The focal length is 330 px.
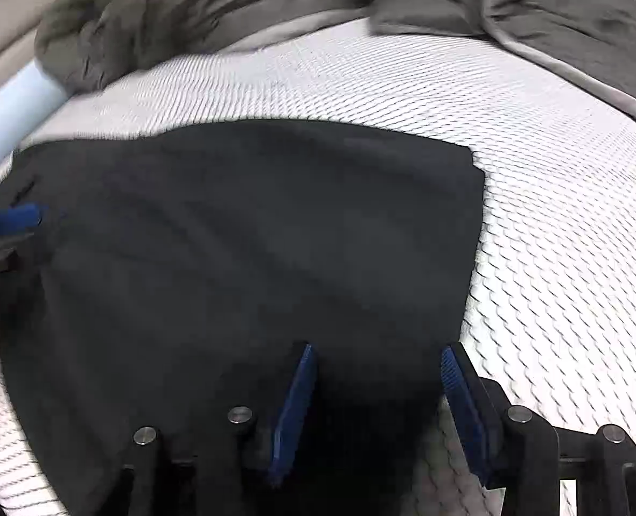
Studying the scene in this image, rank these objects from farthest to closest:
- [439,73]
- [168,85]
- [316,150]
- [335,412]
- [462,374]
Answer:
[168,85] → [439,73] → [316,150] → [335,412] → [462,374]

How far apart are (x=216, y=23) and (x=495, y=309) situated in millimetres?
620

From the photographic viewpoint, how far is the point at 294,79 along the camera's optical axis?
370mm

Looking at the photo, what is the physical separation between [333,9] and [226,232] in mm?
554

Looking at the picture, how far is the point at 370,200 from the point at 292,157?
0.230ft

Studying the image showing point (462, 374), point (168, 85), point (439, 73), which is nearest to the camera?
point (462, 374)

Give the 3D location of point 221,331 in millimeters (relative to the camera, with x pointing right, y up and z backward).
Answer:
(-38, -28, -124)

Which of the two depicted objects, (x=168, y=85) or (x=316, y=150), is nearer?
(x=316, y=150)

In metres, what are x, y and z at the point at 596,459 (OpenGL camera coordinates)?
(0.057, -0.044, -0.042)

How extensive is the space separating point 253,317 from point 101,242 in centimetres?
11.1

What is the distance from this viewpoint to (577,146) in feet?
0.702

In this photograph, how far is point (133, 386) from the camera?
11.2cm

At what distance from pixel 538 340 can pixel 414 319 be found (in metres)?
0.066

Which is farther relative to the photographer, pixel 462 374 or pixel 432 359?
pixel 432 359

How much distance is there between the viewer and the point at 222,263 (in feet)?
0.470

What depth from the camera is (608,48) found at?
308 millimetres

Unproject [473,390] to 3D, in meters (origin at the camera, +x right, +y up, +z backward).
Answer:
(0.038, -0.034, -0.072)

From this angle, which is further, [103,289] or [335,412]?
[103,289]

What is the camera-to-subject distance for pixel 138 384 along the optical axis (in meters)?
0.113

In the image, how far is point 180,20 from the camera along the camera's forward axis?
45.8cm

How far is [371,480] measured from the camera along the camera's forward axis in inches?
3.51

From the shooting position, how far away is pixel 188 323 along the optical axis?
0.127 meters

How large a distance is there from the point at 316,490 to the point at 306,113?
294 mm
